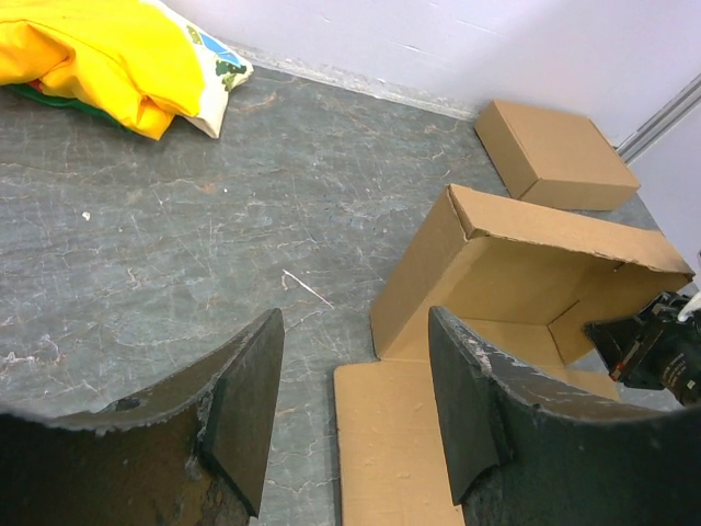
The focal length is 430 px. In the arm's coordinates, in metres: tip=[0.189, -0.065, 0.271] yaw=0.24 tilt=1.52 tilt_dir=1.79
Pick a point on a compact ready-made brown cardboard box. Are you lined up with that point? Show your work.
Compact ready-made brown cardboard box: at (527, 271)
Where the gripper would land if lowered vertically: (233, 466)
Offset right in the image ≈ 0.244 m
Offset up in the image ≈ 0.173 m
Image right, in the arm's axes = (cos(yaw), sin(yaw)) = (cos(0.24), sin(0.24)) = (0.971, 0.238)
Image up, in the arm's axes = (-sin(yaw), cos(yaw)) = (-0.238, 0.971)
Move = offset right × image right + offset up × image up = 0.244 × (0.971, 0.238) + 0.173 × (-0.238, 0.971) = (0.196, 0.226) m
Goal = tip + move = (0.189, -0.065) + (0.196, 0.226) = (0.385, 0.161) m
Distance to move = √(0.196² + 0.226²) = 0.299 m
Lined up (within 0.02 m)? 0.299 ≥ 0.02, so no
